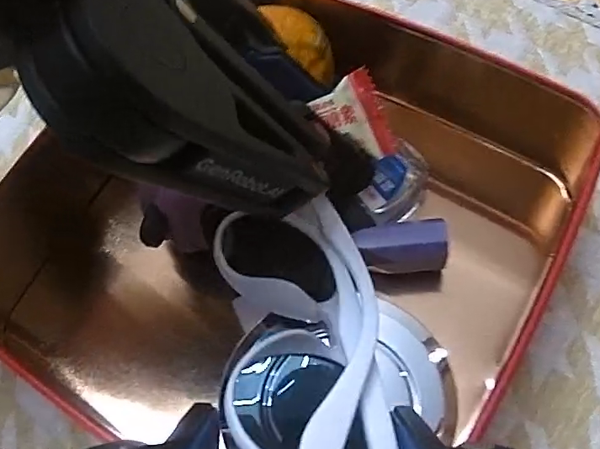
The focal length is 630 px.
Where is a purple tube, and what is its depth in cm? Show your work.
Position in the image: (403, 245)
Endpoints: (399, 222), (404, 275)
Apparent span = √((404 − 399)² + (275 − 222)²) = 53 px
Physical span ≈ 2.0 cm
Depth = focal length × physical span / apparent span = 630 × 2.0 / 53 = 23.8 cm
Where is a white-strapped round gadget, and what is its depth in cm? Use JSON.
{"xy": [285, 398], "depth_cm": 16.2}
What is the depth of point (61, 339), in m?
0.246
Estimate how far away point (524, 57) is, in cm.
29.4
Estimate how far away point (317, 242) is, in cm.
17.6
